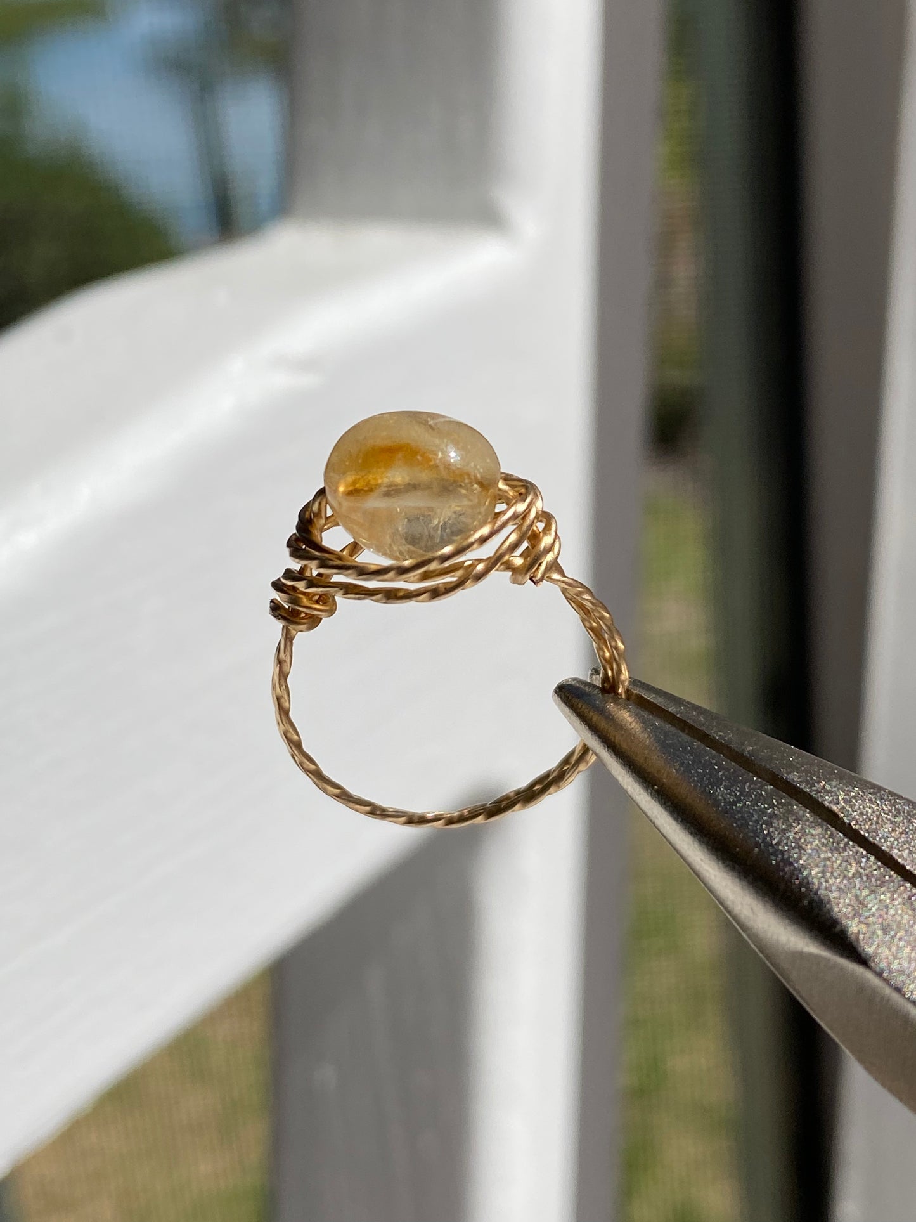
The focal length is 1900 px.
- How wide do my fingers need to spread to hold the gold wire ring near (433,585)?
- 2.0 centimeters
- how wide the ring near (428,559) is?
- 1.7 centimeters
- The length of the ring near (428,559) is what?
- 2.4 centimeters
